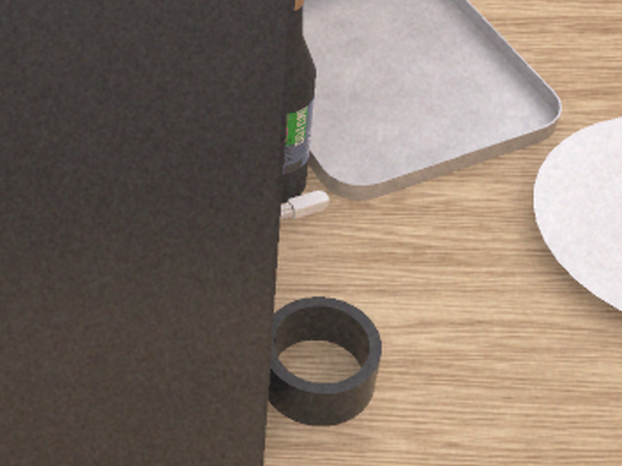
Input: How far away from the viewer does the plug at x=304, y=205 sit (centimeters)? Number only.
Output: 107.5
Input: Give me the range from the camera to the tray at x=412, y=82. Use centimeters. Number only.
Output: 121.2
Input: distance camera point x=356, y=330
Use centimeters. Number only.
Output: 95.9
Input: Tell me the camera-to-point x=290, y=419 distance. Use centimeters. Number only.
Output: 93.9
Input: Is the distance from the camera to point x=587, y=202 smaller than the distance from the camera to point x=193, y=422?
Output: no
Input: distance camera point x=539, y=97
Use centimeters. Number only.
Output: 120.7
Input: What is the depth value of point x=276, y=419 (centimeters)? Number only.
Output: 93.8
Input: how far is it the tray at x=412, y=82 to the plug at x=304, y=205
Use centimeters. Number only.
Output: 21.8
